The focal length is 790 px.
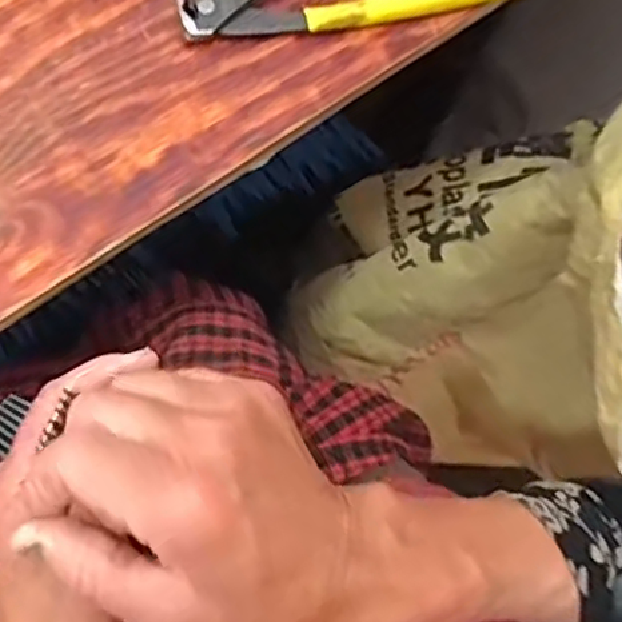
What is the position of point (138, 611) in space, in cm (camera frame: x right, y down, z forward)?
(-5.8, 10.1, 26.5)

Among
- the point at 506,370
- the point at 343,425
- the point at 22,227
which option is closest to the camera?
the point at 22,227

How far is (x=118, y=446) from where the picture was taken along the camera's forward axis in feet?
0.846

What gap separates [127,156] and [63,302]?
0.541 m

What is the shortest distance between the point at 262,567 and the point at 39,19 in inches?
13.48

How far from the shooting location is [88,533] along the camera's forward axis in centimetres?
27.0

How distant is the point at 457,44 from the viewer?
1.154 m

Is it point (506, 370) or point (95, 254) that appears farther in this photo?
point (506, 370)

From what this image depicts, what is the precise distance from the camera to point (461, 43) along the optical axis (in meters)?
1.151

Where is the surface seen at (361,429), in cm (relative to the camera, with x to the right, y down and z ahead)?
(3.6, 8.8, 60.0)

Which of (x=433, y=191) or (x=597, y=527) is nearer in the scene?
(x=597, y=527)

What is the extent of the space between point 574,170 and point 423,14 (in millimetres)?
240

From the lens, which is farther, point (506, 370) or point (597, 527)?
point (506, 370)

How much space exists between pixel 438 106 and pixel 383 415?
2.162ft

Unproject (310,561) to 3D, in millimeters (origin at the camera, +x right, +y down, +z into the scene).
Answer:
(-1, 84, 269)

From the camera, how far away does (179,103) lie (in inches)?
17.10

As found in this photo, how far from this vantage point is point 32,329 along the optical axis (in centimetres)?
92.5

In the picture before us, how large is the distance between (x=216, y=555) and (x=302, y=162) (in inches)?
32.16

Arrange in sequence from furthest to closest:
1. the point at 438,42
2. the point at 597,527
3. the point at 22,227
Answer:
the point at 438,42 > the point at 22,227 > the point at 597,527

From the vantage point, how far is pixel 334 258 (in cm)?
105.9

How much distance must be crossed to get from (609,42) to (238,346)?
26.89 inches

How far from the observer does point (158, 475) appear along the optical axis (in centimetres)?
25.1

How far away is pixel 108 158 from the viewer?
1.379 ft
